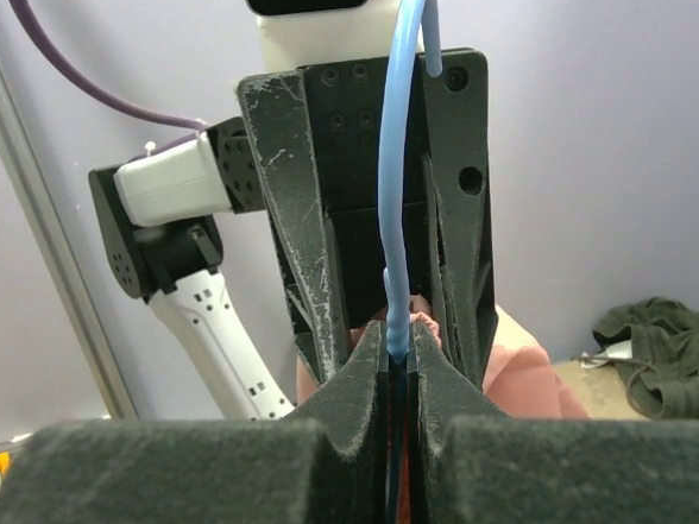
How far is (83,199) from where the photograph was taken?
0.723 metres

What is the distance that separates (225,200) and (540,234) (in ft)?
1.913

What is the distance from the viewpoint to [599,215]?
795 millimetres

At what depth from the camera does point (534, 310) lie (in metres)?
0.838

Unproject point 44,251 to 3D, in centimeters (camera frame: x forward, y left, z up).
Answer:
(69.9, 38.6, 1.3)

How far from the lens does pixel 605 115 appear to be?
29.33 inches

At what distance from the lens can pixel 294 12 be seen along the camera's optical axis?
0.596 ft

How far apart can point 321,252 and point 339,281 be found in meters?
0.010

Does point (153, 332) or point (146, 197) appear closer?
point (146, 197)

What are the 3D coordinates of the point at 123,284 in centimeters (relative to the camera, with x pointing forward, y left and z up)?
(52.0, 21.6, -2.2)

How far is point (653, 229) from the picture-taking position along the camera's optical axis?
808mm

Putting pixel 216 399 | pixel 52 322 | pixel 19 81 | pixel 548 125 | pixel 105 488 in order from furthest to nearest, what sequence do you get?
pixel 52 322 > pixel 548 125 > pixel 19 81 > pixel 216 399 > pixel 105 488

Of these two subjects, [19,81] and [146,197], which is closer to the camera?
[146,197]

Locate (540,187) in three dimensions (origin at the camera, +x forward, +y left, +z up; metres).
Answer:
(0.773, -0.295, 0.116)

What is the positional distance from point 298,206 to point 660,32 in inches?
30.91

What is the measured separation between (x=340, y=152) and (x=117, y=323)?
682mm

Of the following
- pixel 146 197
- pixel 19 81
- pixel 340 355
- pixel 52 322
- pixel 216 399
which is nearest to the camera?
pixel 340 355

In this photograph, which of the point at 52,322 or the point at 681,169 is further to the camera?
the point at 52,322

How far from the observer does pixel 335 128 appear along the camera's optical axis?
18.0 centimetres

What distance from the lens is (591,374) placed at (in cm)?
74.8

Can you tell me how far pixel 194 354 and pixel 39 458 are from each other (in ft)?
1.645

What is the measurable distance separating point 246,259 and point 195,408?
0.253m

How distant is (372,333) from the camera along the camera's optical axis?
5.07 inches
